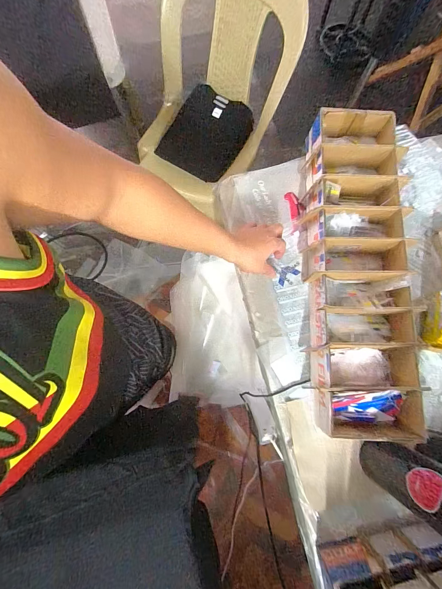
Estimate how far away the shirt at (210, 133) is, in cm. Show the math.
Edge pixels: (238, 101), (191, 175)
Actual span ≈ 32.6 cm
Span in pixels = √((238 - 191)² + (175 - 101)²) = 88 px
Focal length ≈ 280 px
Distance = focal length · actual span / span in pixels = 280 · 32.6 / 88 = 103.7 cm
